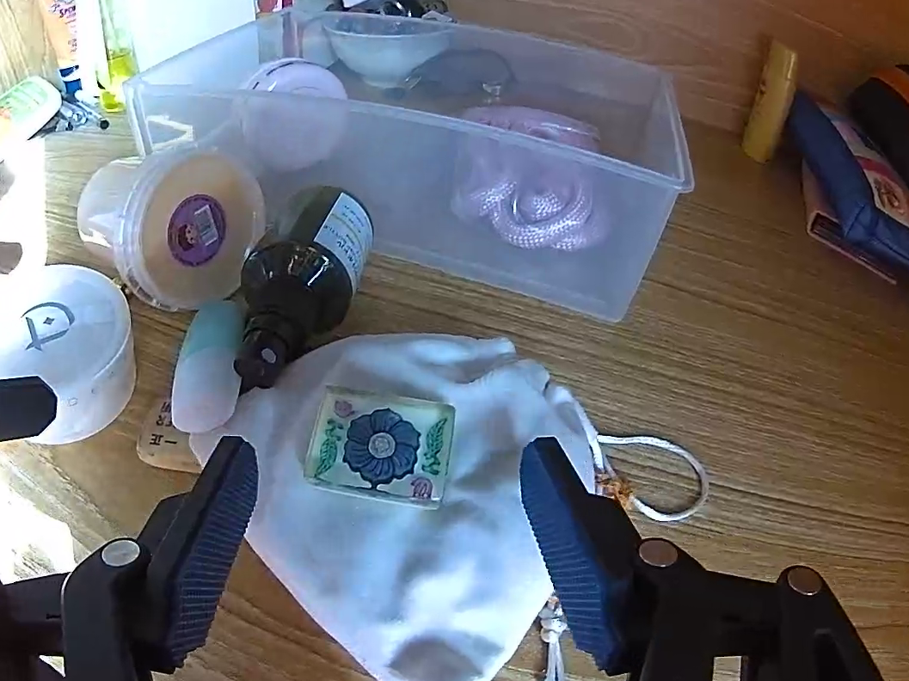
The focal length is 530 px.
1. To bring the white drawstring pouch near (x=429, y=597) over to the dark flower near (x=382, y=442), does the robot need to move it down or up in the image?
Up.
2. Is the dark flower narrow enough relative to a 4 centimeters gripper opening?
Yes.
